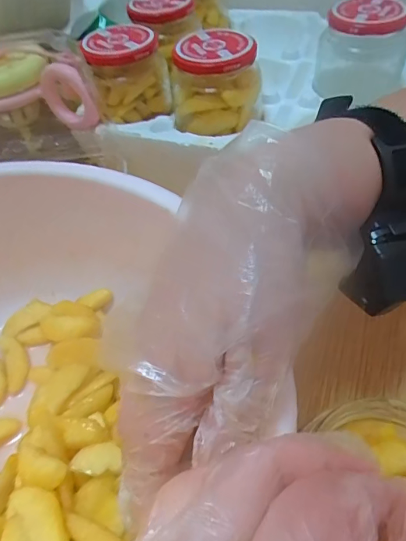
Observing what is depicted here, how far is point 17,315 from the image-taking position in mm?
335

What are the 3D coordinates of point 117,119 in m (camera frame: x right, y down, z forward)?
(-0.082, -0.145, 0.418)

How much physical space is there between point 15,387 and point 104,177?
16.2 centimetres

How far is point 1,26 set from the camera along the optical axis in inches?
25.36

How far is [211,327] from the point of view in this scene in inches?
6.40

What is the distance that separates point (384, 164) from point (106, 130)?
0.275m

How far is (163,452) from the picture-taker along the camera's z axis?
0.173m

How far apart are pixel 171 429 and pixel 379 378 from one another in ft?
0.623

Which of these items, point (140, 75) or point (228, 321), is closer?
point (228, 321)

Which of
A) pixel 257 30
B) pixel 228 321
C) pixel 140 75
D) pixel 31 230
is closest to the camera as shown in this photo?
pixel 228 321

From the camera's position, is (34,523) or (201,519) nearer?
(201,519)

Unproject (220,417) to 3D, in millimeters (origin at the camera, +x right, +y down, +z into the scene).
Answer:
(6, 54, 160)

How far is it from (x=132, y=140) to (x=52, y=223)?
125 mm

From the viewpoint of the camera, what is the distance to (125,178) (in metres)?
0.281

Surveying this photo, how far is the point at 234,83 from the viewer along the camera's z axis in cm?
37.5

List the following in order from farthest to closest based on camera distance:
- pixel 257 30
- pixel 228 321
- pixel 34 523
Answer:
1. pixel 257 30
2. pixel 34 523
3. pixel 228 321

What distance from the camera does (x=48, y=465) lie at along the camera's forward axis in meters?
0.221

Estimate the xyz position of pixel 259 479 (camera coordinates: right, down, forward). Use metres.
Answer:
(0.015, 0.056, 0.117)

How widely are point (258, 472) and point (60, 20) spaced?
1.852ft

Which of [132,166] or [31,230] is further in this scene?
[132,166]

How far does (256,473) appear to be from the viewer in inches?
4.64

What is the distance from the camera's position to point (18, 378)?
1.026 ft

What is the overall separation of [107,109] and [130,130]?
0.119 feet
